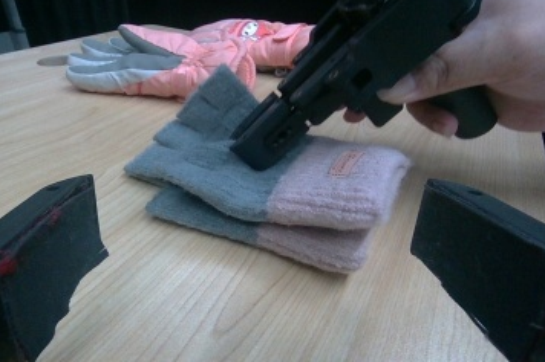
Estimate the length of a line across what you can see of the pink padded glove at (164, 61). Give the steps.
True size ~ 20.1 cm
Edges: (71, 56), (255, 66)
Apparent size = sqrt((255 - 71)**2 + (66 - 56)**2) = 184 px
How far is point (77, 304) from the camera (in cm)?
14.5
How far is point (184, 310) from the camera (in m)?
0.144
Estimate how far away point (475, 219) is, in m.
0.073
